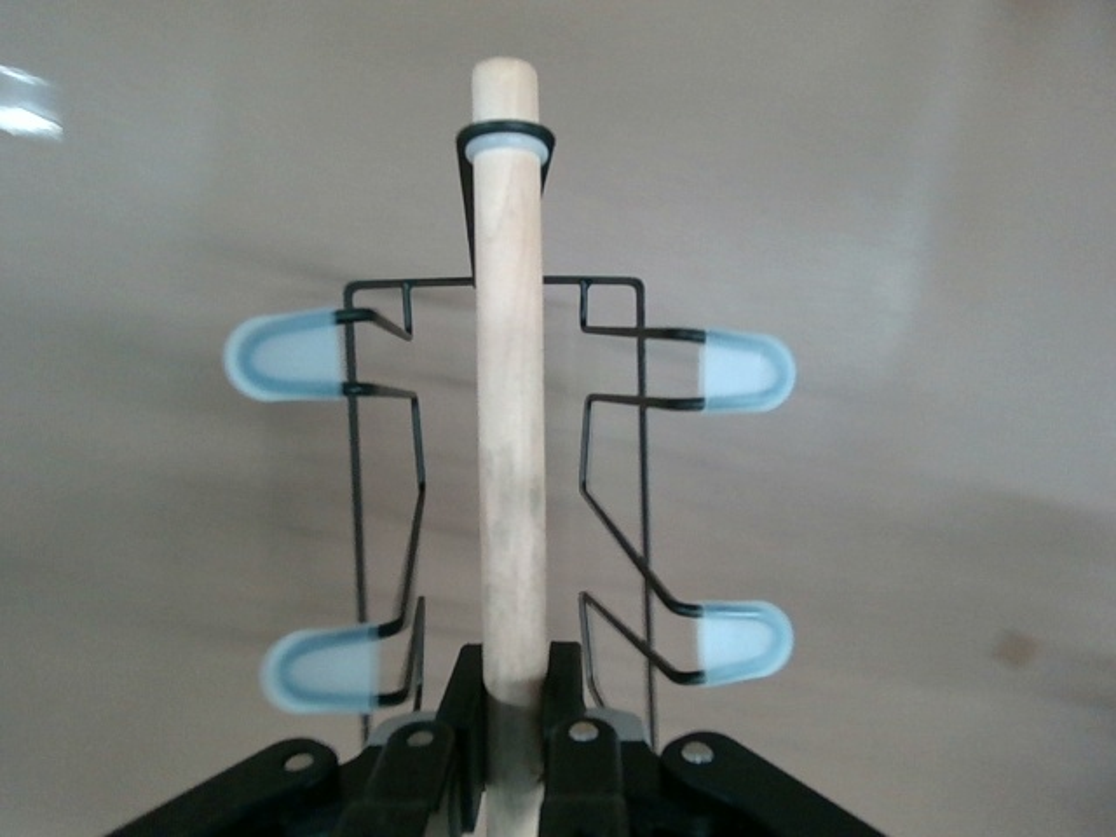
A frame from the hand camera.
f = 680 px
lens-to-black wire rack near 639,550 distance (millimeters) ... 432
